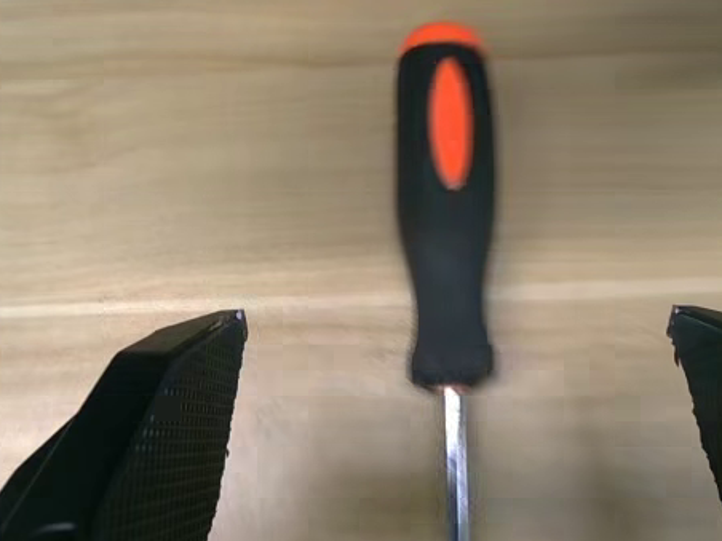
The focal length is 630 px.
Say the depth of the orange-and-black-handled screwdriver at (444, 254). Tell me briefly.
Approximately 14.9 centimeters.
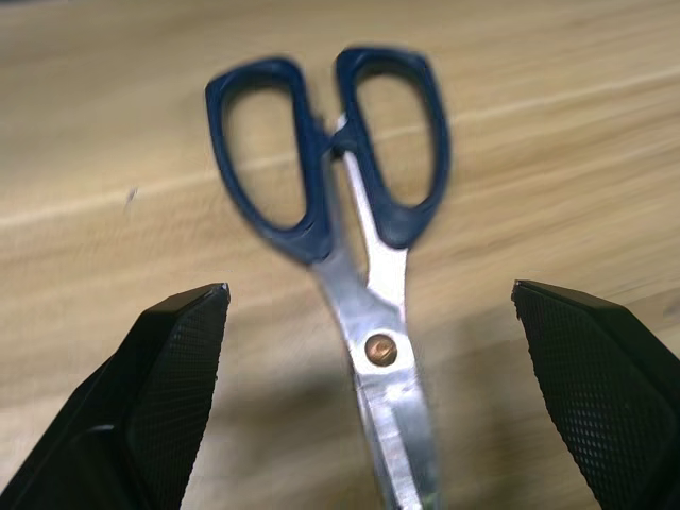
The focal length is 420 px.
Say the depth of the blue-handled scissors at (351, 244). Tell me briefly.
Approximately 14.2 centimeters.
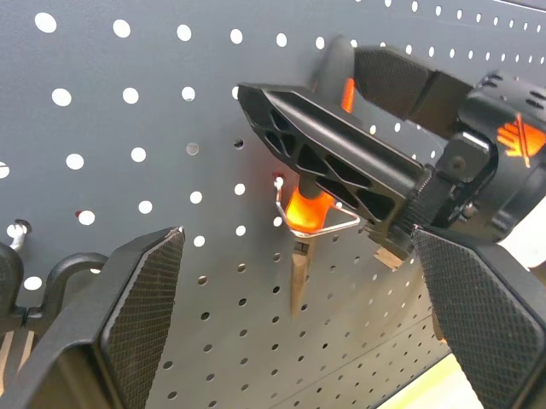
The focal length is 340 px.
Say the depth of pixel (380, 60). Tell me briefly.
Approximately 16.0 centimeters.
